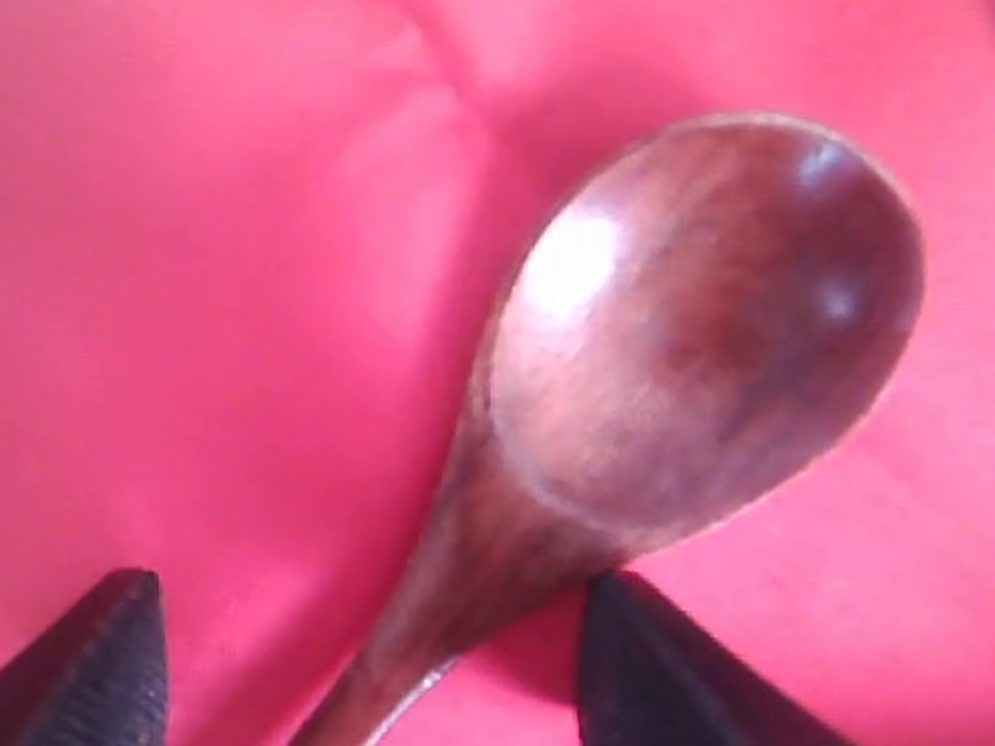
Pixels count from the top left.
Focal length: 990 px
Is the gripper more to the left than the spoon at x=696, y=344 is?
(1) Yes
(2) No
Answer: (1) Yes
